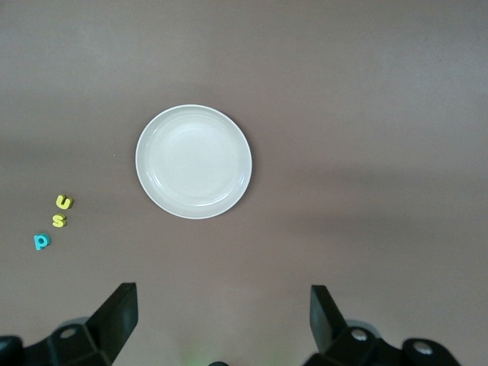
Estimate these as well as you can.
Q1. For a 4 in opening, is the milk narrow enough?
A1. no milk in this image

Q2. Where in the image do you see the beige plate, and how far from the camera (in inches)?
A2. (194, 162), 20.6 in

